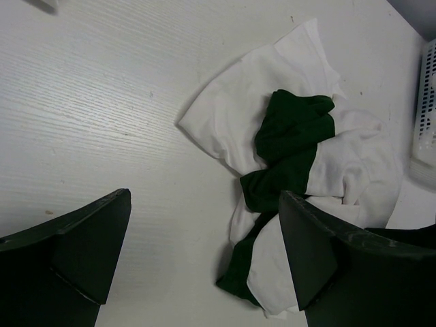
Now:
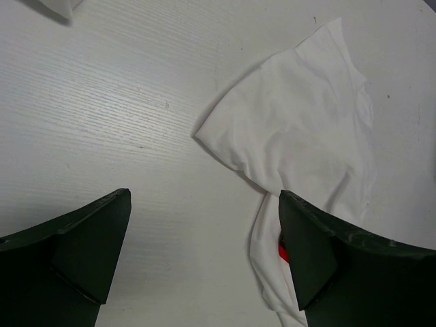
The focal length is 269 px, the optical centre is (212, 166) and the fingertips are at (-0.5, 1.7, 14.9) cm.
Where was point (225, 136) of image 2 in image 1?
[207, 125]
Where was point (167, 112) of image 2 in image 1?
[152, 101]
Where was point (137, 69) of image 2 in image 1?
[122, 59]
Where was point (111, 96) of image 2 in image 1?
[96, 84]
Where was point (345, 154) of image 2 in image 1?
[322, 145]
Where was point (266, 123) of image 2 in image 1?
[245, 113]
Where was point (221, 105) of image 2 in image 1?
[203, 96]
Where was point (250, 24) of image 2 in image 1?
[231, 20]
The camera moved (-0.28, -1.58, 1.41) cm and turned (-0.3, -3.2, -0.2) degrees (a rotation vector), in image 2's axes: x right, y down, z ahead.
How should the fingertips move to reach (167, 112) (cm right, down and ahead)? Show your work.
In image 1: (152, 101)
Lens distortion: small
With the camera's turn undone = (152, 101) rotated by (0.3, 3.2, 0.2) degrees = (168, 100)
Parallax in y = 100 - 112 = -12 px
Pixels from centre = 100 - 166 = -66 px
Depth = (focal length * move down - pixels from centre * move ahead) / parallax = (269 * (-1.58) - (-66) * 1.41) / (-12) = (-425.02 - (-93.06)) / (-12) = -331.96 / (-12) = 27.7 cm
Right of the camera = (x - centre x) * depth / focal length = (167 - 212) * 27.7 / 269 = -4.6 cm
Down from the camera = (y - centre y) * depth / focal length = (112 - 166) * 27.7 / 269 = -5.6 cm
Offset = (right, down, depth) - fingertips = (-4.6, -5.6, 27.7) - (-0.5, 1.7, 14.9) = (-4.1, -7.3, 12.8) cm
If I closed now, would that point be between the fingertips? no
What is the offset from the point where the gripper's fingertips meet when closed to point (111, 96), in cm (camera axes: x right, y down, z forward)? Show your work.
In image 1: (96, 84)
Lens distortion: small
With the camera's turn undone = (96, 84) rotated by (0.3, 3.2, 0.2) degrees = (114, 84)
Parallax in y = 84 - 96 = -12 px
Pixels from centre = 84 - 166 = -82 px
Depth = (focal length * move down - pixels from centre * move ahead) / parallax = (269 * (-1.58) - (-82) * 1.41) / (-12) = (-425.02 - (-115.62)) / (-12) = -309.4 / (-12) = 25.8 cm
Right of the camera = (x - centre x) * depth / focal length = (111 - 212) * 25.8 / 269 = -9.7 cm
Down from the camera = (y - centre y) * depth / focal length = (96 - 166) * 25.8 / 269 = -6.7 cm
Offset = (right, down, depth) - fingertips = (-9.7, -6.7, 25.8) - (-0.5, 1.7, 14.9) = (-9.2, -8.4, 10.9) cm
If I closed now, would that point be between the fingertips? no
